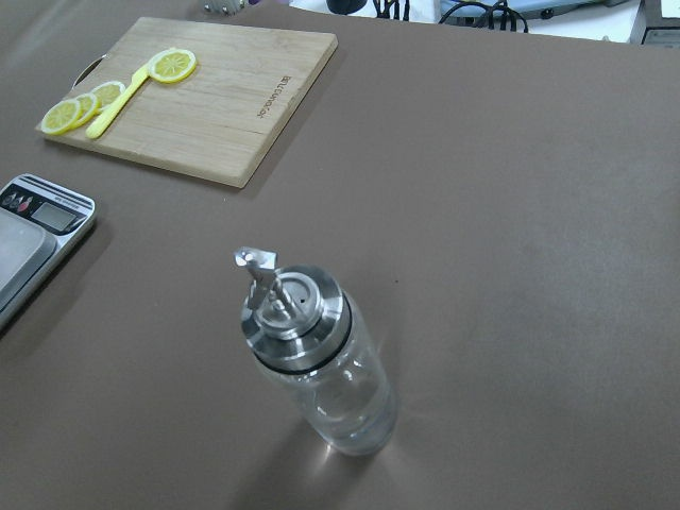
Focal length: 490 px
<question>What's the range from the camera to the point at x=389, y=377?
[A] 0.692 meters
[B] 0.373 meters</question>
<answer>B</answer>
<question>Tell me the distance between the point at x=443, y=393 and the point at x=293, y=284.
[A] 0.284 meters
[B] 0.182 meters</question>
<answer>B</answer>
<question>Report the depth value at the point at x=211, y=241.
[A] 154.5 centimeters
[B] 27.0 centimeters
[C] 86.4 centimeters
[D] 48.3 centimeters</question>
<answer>D</answer>
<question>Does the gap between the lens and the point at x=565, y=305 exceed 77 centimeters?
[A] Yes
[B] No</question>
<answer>B</answer>
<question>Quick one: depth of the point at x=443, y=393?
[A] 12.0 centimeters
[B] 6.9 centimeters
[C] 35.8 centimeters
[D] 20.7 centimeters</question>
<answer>C</answer>
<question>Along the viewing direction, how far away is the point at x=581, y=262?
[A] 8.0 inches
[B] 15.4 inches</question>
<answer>B</answer>
